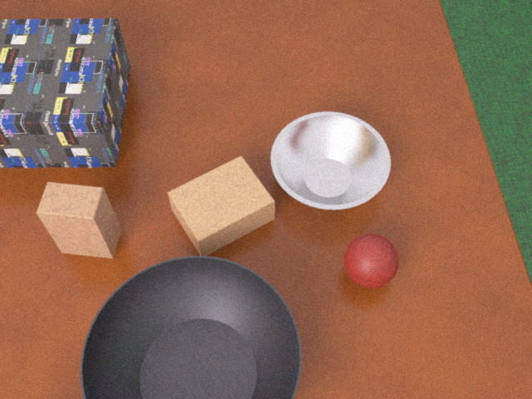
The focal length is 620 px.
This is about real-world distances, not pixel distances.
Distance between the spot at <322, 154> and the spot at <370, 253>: 11.8 centimeters
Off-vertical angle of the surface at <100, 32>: 90 degrees
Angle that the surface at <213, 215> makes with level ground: 0 degrees
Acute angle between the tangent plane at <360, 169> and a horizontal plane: 45 degrees
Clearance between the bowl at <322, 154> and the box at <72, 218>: 12.5 centimeters
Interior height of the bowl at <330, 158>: 2.7 centimeters
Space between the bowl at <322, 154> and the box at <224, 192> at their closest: 1.1 centimeters
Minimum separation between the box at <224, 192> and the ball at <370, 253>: 6.4 centimeters
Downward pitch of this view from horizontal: 58 degrees
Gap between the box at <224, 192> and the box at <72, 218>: 4.3 centimeters
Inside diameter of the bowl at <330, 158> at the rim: 8.6 centimeters
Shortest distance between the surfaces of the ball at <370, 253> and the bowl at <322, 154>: 2.3 centimeters
